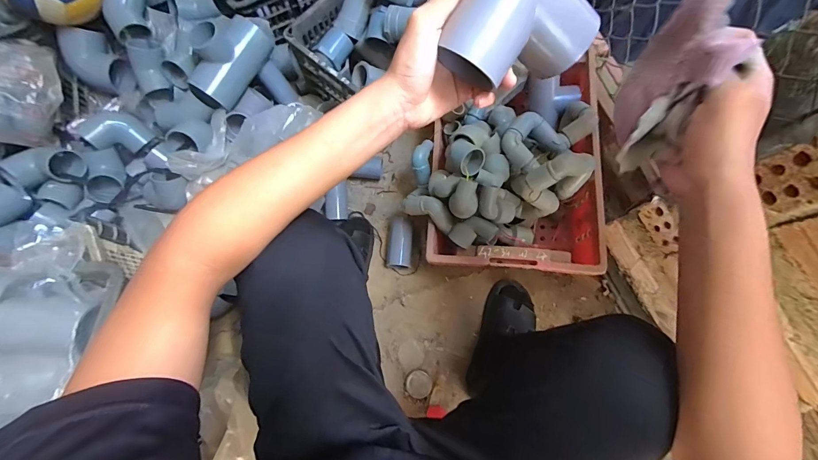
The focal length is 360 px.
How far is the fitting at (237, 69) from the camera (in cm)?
77.0
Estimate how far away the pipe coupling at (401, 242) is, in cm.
86.2
